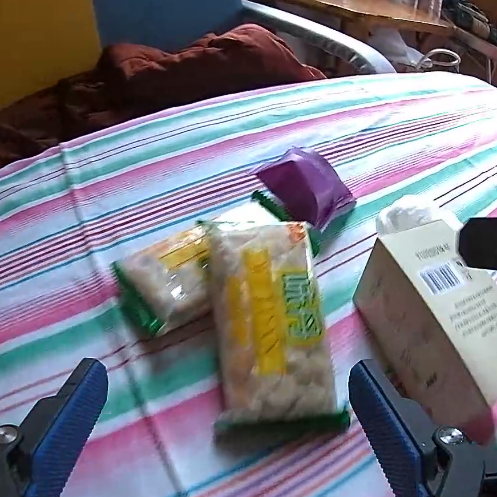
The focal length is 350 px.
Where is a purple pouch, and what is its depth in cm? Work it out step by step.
Pixel: (304, 189)
Opposite edges: (280, 157), (338, 225)
Apparent size = sqrt((338 - 280)^2 + (225 - 157)^2) = 89 px
Actual size ≈ 6.2 cm
Distance = focal length * actual size / apparent size = 350 * 6.2 / 89 = 24.4 cm
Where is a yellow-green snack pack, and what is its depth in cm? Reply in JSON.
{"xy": [270, 323], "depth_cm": 15.2}
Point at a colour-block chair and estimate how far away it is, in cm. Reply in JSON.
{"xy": [31, 9], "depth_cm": 50.7}
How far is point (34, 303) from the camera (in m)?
0.187
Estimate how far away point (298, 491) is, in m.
0.128
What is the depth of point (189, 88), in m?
0.419
